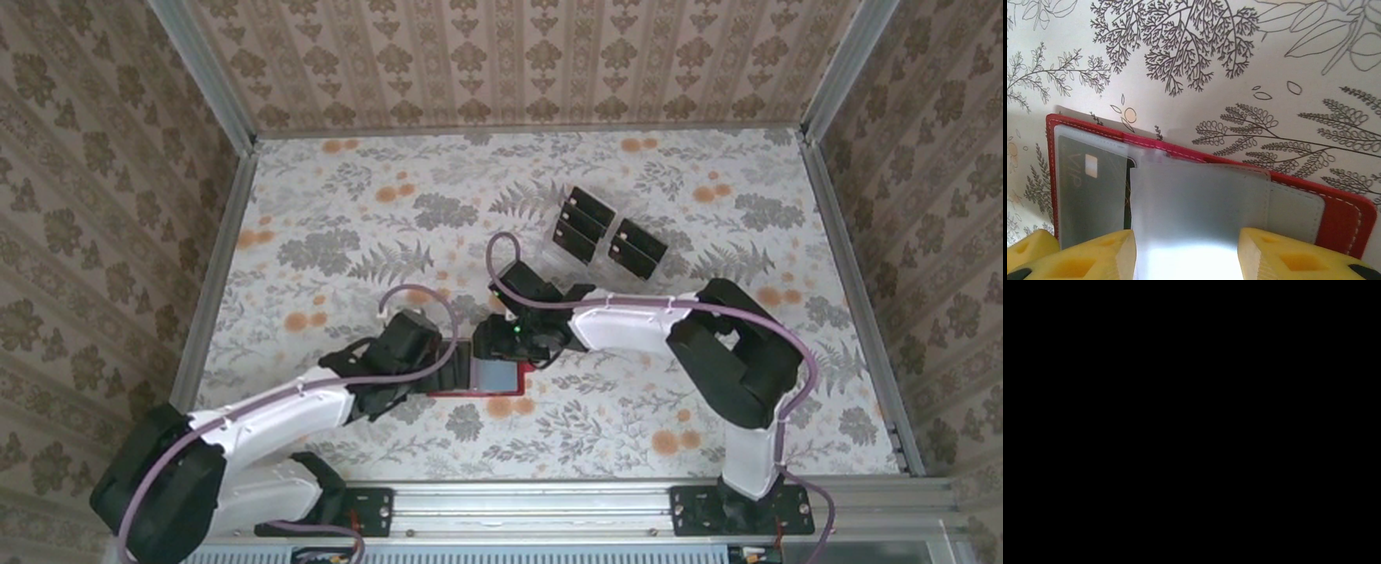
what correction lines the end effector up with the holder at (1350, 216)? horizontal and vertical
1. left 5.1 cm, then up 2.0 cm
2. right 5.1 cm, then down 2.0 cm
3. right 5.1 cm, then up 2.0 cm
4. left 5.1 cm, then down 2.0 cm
3. right 5.1 cm, then up 2.0 cm
